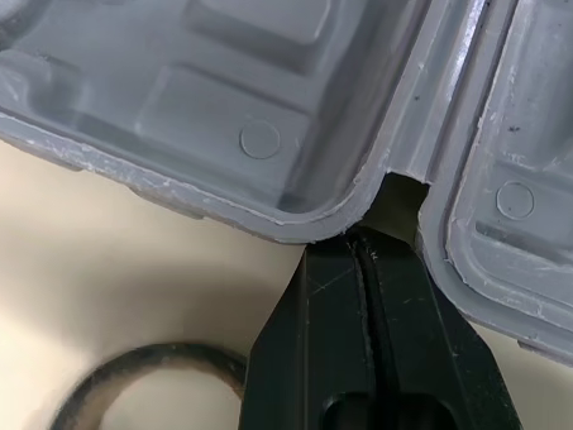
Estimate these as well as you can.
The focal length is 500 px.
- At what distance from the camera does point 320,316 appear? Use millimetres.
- 64 mm.
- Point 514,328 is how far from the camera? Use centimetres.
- 7.8 cm.
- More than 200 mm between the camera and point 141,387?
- No.
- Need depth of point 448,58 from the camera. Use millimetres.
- 89 mm.
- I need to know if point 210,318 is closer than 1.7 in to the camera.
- No.
